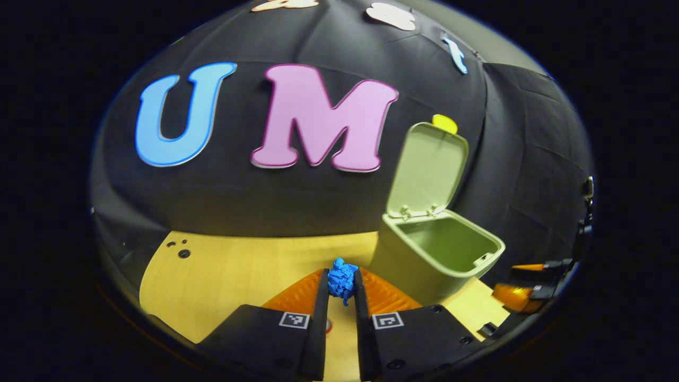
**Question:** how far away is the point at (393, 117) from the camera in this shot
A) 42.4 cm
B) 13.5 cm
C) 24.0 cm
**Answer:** A

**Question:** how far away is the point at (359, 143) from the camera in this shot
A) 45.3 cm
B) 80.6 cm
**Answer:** A

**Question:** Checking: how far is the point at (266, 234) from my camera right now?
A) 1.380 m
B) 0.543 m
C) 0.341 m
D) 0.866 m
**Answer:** B

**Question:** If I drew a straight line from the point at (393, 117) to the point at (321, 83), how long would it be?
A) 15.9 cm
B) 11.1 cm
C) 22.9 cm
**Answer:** C

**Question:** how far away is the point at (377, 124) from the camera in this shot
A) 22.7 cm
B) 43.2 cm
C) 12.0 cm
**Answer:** B

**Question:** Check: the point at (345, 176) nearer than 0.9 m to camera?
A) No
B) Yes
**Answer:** B

